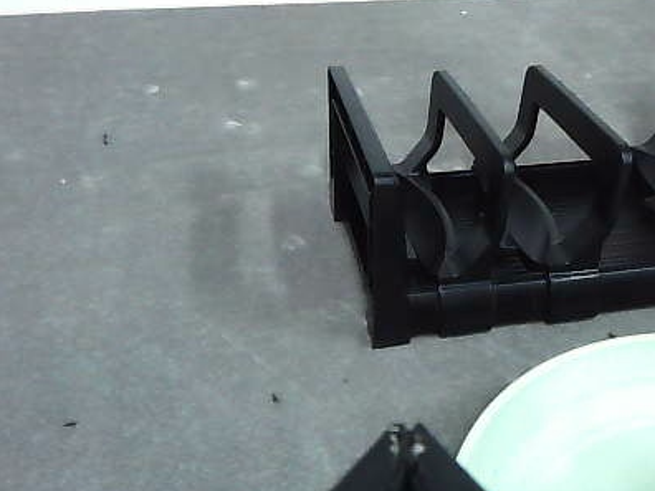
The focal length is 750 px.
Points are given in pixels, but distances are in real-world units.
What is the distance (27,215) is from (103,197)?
1.49 inches

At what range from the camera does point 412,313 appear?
1.009 feet

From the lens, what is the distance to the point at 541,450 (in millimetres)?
246

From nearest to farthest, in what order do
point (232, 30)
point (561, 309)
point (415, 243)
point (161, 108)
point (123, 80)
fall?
point (561, 309)
point (415, 243)
point (161, 108)
point (123, 80)
point (232, 30)

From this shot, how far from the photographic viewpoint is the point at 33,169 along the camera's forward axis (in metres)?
0.447

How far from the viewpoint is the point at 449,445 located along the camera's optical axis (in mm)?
263

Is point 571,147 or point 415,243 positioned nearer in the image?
point 415,243

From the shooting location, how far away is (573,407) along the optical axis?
25.5 cm

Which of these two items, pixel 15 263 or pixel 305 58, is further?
pixel 305 58

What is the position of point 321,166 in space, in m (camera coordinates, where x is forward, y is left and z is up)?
(0.450, 0.003, 0.047)

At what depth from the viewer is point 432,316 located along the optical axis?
310 millimetres

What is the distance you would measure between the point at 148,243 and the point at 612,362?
227 mm

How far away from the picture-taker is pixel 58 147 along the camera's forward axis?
472mm

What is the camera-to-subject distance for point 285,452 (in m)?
0.263

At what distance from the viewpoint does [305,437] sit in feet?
0.880

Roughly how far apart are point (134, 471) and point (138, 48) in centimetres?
43.8

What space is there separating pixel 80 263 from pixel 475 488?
11.77 inches

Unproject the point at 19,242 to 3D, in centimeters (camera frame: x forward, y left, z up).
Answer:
(38.3, 14.8, 0.1)

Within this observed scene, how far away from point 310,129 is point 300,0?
29.2 centimetres

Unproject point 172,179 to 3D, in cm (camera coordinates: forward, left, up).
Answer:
(43.7, 8.6, 3.7)

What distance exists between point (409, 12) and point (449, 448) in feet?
1.753

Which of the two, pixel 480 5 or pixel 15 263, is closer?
pixel 15 263

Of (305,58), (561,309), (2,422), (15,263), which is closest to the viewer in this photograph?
(2,422)
